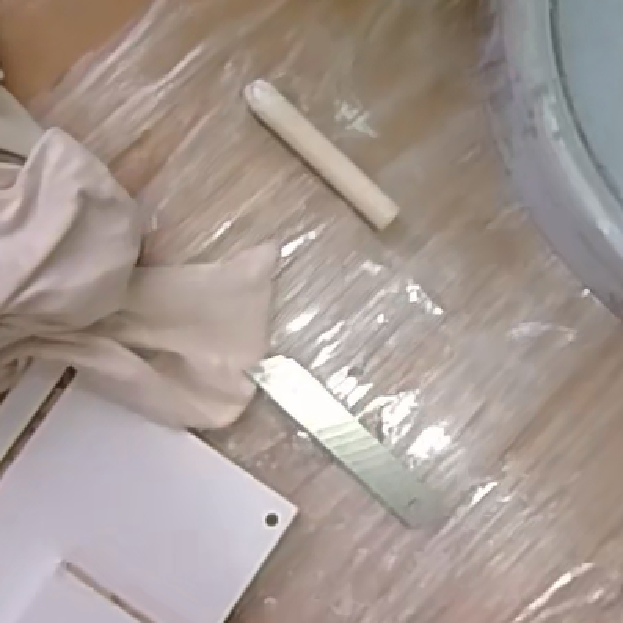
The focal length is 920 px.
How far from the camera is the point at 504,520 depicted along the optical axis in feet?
1.310

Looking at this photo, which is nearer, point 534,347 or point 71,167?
point 71,167

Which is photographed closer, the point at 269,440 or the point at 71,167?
the point at 71,167

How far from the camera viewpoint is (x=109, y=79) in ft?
1.232

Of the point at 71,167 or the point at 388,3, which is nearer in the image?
the point at 71,167

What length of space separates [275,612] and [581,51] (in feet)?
0.872

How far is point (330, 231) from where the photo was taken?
1.280 feet

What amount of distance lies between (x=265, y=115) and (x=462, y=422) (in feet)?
0.506

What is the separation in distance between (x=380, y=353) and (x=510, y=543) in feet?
0.325

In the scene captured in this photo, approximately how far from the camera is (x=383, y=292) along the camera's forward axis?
394mm

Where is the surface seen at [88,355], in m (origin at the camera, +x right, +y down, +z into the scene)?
(-0.084, 0.016, 0.351)

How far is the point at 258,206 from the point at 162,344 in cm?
7.0

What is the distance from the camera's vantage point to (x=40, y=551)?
1.167 ft

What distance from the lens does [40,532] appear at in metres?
0.356

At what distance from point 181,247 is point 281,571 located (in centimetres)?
14.0

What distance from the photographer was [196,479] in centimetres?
36.4

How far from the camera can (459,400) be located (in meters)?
0.398

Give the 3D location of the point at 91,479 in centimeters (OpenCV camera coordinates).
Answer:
(-8.4, 6.4, 35.8)

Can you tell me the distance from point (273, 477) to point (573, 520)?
13.4 centimetres

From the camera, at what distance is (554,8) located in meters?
0.384

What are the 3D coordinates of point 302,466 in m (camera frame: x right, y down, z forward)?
(-0.004, 0.064, 0.384)
